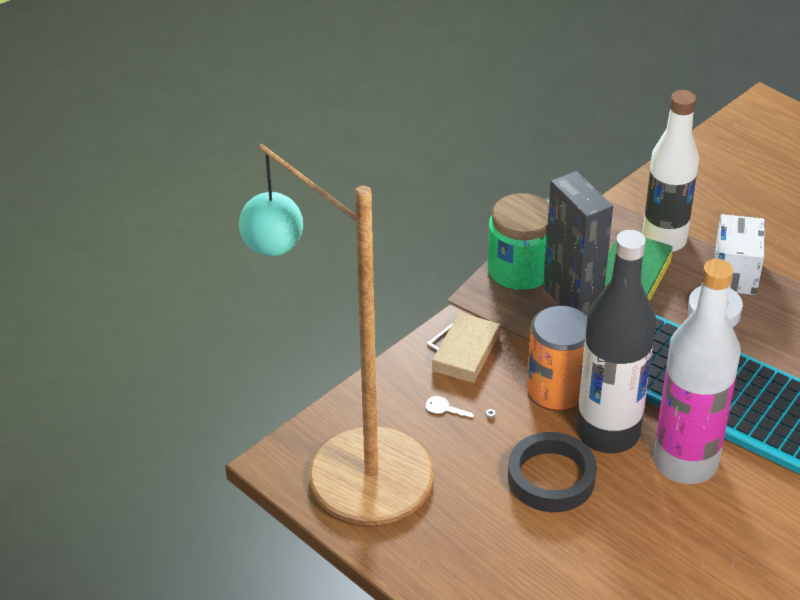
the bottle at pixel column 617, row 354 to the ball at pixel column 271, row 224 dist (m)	0.42
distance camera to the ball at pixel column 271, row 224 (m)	1.68
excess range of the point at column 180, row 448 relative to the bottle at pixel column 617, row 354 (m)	1.13
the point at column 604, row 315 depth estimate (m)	1.80
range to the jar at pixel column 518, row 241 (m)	2.07
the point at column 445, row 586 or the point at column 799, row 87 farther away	point at column 799, row 87
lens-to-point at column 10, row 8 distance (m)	3.97
